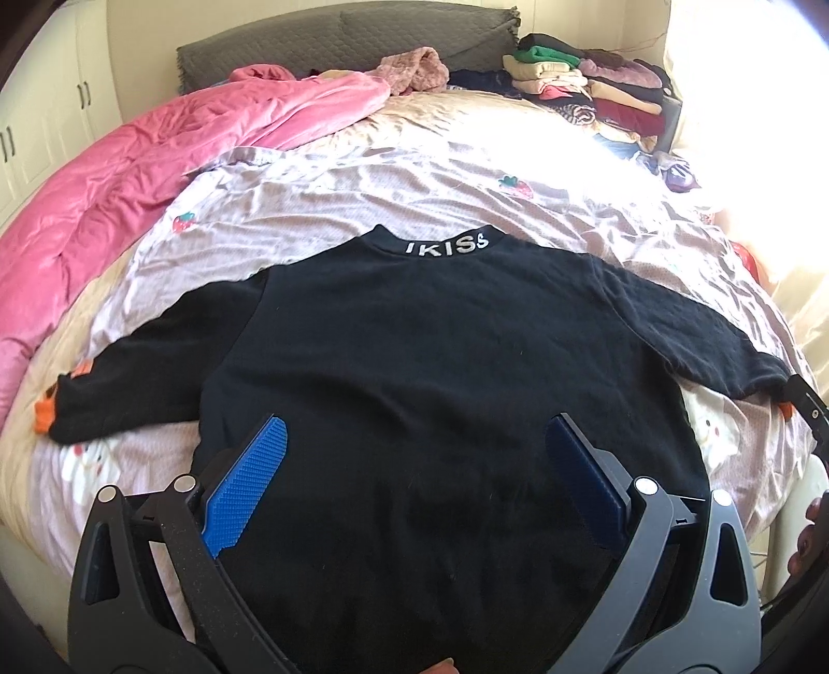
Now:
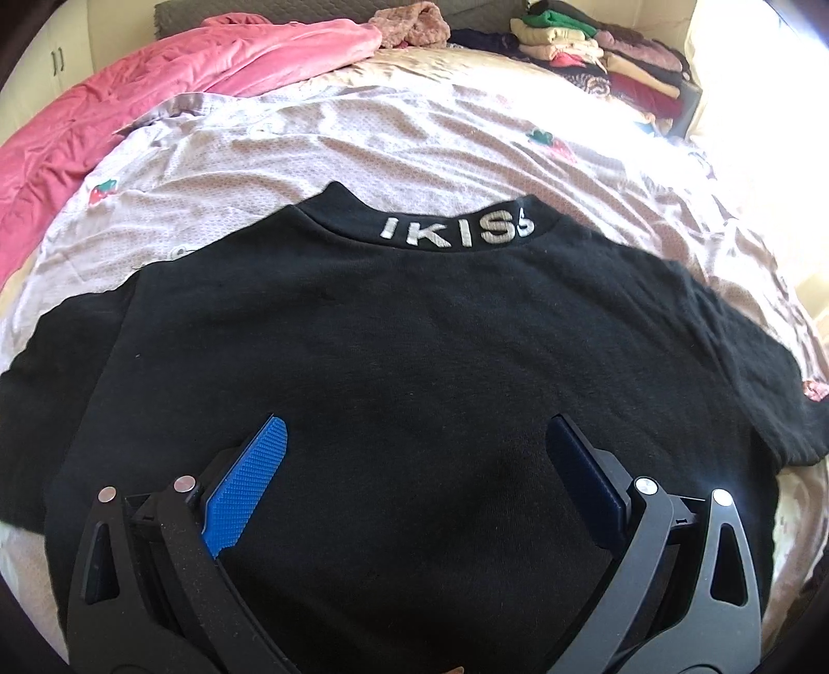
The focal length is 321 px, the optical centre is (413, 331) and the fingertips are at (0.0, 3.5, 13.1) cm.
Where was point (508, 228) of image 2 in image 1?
[471, 244]
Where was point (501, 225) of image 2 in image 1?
[467, 243]
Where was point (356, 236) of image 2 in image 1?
[393, 252]
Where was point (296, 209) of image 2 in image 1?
[361, 239]
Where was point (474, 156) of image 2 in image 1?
[459, 202]
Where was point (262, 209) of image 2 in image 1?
[335, 238]
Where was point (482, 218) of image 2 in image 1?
[457, 240]
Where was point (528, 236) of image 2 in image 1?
[484, 247]
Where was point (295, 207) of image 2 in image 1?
[360, 238]
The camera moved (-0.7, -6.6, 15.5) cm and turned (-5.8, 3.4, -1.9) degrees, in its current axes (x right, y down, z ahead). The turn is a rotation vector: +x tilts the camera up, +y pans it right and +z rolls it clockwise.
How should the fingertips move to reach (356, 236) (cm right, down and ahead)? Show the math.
Match in image 1: (393, 252)
Lens distortion: small
Without the rotation = (393, 252) rotated by (5.8, -3.4, 1.9) degrees = (376, 215)
Parallax in y = 215 - 236 = -21 px
Pixels from centre = 215 - 331 = -116 px
Depth = (focal length · move down - pixels from centre · move ahead) / parallax = (321 · (-6.6) - (-116) · 15.5) / (-21) = (-2118.6 - (-1798)) / (-21) = -320.6 / (-21) = 15.3 cm
Right of the camera ≈ -2.9 cm
Down from the camera ≈ -4.7 cm
Offset = (right, down, depth) - fingertips = (-2.9, -4.7, 15.3) - (0.0, 3.5, 13.1) = (-2.9, -8.2, 2.2) cm
If I closed now, would that point be between the fingertips? no
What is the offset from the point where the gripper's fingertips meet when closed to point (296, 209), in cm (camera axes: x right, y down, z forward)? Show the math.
Match in image 1: (361, 239)
Lens distortion: too large to triangulate
Depth ≈ 15.5 cm
Right of the camera ≈ -6.3 cm
Down from the camera ≈ -6.5 cm
Offset = (right, down, depth) - fingertips = (-6.3, -6.5, 15.5) - (0.0, 3.5, 13.1) = (-6.3, -10.0, 2.4) cm
If I closed now, would that point be between the fingertips? no
